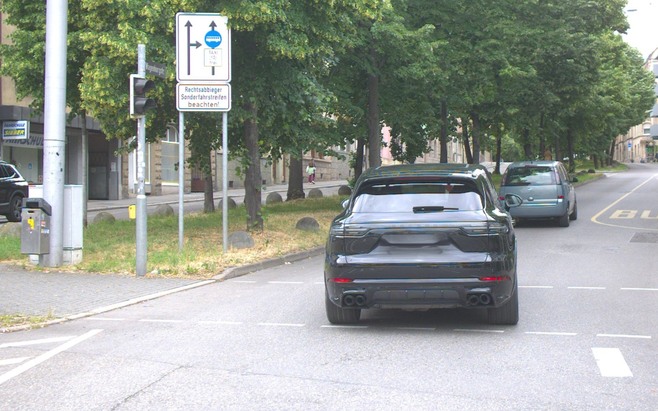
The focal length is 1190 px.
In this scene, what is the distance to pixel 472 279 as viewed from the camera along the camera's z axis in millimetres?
10967

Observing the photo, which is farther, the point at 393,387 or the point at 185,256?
the point at 185,256

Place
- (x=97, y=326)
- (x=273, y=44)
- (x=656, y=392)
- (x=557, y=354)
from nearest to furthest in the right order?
(x=656, y=392) → (x=557, y=354) → (x=97, y=326) → (x=273, y=44)

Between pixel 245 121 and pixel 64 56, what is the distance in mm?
4351

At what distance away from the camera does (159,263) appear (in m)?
18.3

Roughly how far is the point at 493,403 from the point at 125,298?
746cm

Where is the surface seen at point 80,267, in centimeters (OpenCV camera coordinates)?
(-390, 97, 1859)

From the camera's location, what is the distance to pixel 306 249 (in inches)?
824

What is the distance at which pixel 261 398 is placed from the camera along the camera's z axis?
8.50 m

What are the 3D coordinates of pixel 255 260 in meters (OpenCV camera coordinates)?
(-1.17, 0.86, 18.76)

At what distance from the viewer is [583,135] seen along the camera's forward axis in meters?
73.0

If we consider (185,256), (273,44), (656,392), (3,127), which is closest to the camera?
(656,392)

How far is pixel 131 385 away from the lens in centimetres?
890

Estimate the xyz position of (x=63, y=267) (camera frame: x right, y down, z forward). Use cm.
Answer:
(-412, 96, 1843)

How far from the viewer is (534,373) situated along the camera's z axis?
31.5 ft

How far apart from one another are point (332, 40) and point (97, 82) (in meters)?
4.20

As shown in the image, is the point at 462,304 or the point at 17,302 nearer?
the point at 462,304

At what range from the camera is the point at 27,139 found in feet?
133

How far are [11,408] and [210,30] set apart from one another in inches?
475

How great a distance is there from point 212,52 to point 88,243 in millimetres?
3667

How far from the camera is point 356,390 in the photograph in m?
8.86

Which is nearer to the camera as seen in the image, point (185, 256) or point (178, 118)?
point (185, 256)

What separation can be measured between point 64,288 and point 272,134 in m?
8.08
